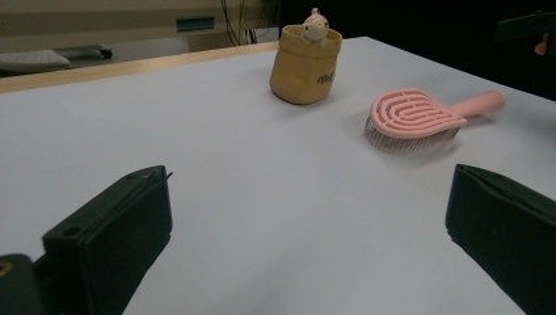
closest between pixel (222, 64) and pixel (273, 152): Pixel (273, 152)
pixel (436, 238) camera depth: 0.212m
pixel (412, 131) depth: 0.279m
